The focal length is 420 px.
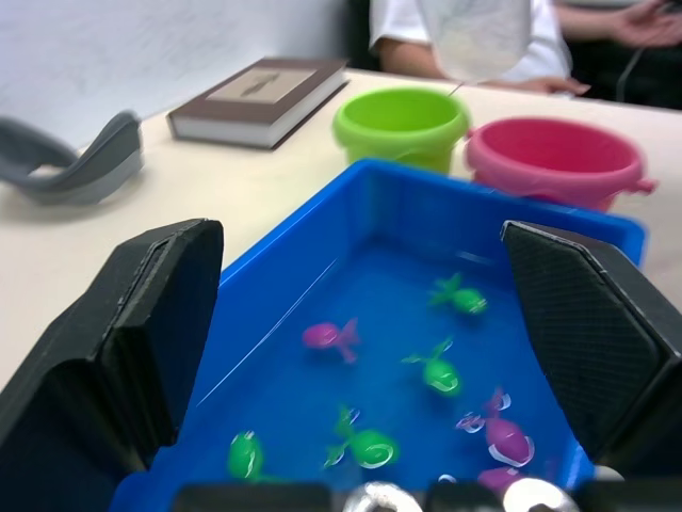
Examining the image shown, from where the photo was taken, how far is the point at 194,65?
0.737m

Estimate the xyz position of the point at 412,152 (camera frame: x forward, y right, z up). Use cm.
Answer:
(32.2, 5.6, 7.7)

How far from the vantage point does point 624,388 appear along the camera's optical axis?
0.203ft

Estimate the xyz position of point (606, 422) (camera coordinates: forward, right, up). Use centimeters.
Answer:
(6.6, 4.2, -2.7)

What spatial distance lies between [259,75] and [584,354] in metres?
0.674

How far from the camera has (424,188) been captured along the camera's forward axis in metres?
0.304

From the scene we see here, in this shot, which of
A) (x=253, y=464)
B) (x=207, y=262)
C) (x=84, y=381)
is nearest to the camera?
(x=84, y=381)

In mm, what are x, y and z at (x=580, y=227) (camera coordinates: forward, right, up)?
(263, 152, 16)

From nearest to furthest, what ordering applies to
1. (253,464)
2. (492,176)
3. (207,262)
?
1. (207,262)
2. (253,464)
3. (492,176)

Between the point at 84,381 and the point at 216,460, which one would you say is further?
the point at 216,460

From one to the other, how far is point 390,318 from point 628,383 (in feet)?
0.748

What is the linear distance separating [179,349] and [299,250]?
20.9cm

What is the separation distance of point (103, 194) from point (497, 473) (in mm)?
466

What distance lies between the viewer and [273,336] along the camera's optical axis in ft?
0.915

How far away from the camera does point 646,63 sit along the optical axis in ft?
2.898

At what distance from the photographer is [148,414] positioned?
0.216 ft

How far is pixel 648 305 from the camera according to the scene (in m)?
0.061

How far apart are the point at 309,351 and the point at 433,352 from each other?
78mm

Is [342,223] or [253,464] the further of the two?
[342,223]

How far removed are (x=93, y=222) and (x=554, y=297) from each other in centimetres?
47.2

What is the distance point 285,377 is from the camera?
0.835 feet

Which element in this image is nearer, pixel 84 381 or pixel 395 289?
pixel 84 381

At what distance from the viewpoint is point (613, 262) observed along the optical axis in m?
0.068
